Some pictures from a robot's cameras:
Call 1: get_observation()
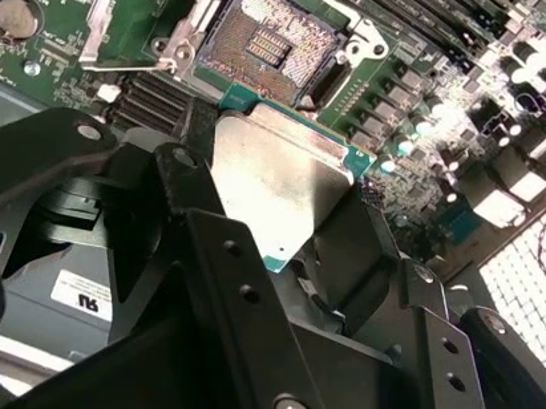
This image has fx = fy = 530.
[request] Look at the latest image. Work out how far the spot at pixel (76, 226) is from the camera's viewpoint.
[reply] I'd estimate 4.1 inches.
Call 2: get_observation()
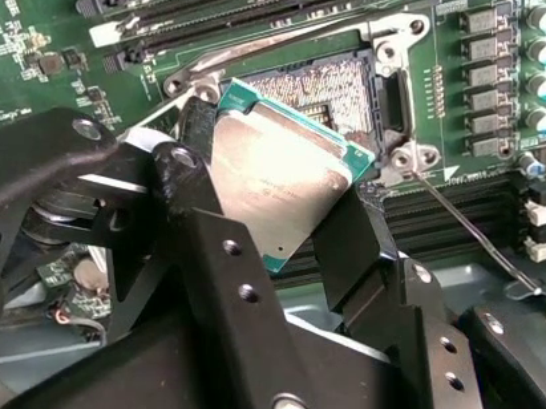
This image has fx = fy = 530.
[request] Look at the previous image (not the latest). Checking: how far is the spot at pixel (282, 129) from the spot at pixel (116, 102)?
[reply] Roughly 6.2 inches in a straight line.
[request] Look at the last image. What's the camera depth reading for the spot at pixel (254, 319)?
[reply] Approximately 3.0 inches.
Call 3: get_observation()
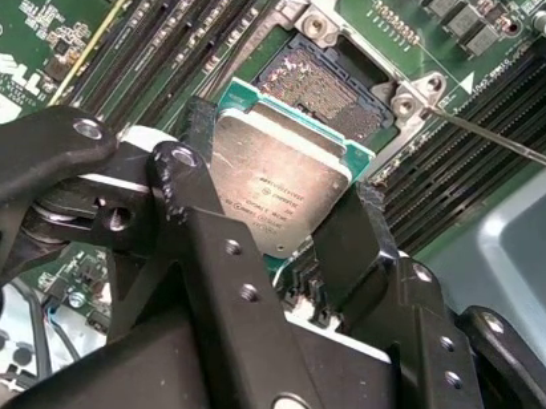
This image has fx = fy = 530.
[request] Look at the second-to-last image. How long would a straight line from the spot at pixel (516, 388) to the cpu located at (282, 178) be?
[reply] 2.9 inches or so.
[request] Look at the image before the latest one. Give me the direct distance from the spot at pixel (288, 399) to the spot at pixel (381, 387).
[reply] Somewhere around 1.0 inches.
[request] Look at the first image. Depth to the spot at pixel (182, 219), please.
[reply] 3.6 inches or so.
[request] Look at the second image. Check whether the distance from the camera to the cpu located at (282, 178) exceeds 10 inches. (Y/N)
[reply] N
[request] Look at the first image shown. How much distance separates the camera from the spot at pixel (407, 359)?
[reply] It's roughly 3.7 inches from the lens.
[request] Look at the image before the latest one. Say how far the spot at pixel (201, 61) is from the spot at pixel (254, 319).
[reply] Best guess: 5.6 inches.
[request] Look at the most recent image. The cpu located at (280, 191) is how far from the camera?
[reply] Roughly 5.8 inches.
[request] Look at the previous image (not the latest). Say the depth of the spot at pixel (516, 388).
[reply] It's about 3.8 inches away.
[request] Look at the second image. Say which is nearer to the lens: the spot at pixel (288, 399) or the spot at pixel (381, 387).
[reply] Pretty sure it's the spot at pixel (288, 399).
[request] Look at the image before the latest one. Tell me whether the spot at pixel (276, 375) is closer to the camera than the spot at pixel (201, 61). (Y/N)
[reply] Y
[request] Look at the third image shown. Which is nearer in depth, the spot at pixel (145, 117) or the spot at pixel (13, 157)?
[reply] The spot at pixel (13, 157).
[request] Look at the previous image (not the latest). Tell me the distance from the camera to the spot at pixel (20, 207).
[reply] Depth: 3.3 inches.
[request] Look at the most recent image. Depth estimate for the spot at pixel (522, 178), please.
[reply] Somewhere near 8.9 inches.
